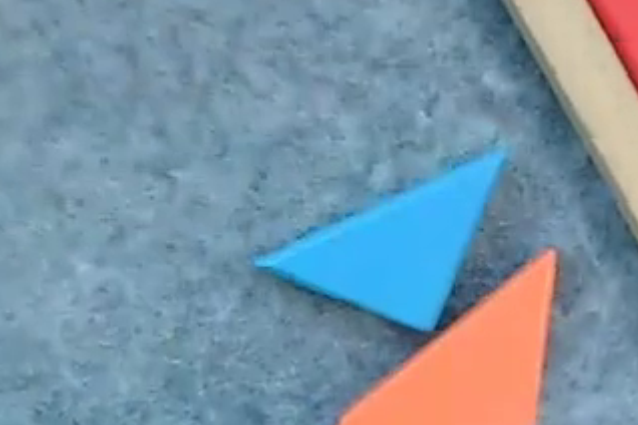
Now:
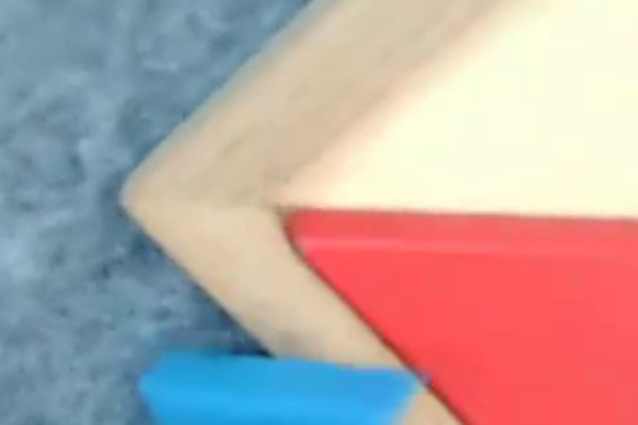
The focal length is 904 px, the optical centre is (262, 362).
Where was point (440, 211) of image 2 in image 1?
out of view
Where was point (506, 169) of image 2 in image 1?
out of view
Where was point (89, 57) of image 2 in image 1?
out of view
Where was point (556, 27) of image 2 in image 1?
out of view
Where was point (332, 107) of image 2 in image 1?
out of view
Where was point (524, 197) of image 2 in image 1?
out of view
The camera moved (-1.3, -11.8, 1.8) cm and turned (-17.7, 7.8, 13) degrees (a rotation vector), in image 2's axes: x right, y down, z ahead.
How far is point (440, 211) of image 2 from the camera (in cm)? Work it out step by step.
In image 1: out of view, so can't triangulate
Depth by eye ≈ 9.7 cm
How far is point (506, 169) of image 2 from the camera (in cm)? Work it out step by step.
In image 1: out of view, so can't triangulate
Depth by eye ≈ 9.5 cm
